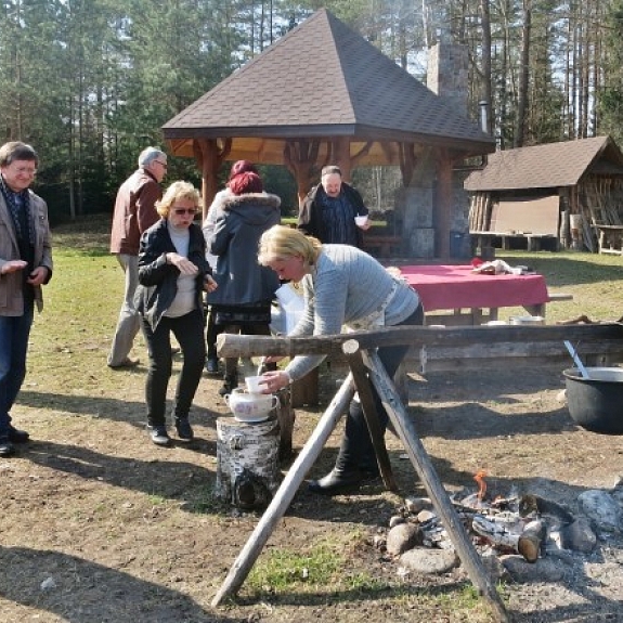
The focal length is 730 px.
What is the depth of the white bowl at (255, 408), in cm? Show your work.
Endpoints: (226, 400), (277, 408)
Real size ≈ 27.7 cm
Size in the image = √((277 − 226)² + (408 − 400)²) = 52 px
Distance from the camera = focal length × real size ÷ size in the image = 730 × 27.7 ÷ 52 = 388.9 cm
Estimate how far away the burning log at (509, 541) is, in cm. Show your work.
Endpoints: (471, 523), (540, 551)
Real size ≈ 33.6 cm
Size in the image = √((540 − 471)² + (551 − 523)²) = 74 px
Distance from the camera = focal length × real size ÷ size in the image = 730 × 33.6 ÷ 74 = 331.5 cm
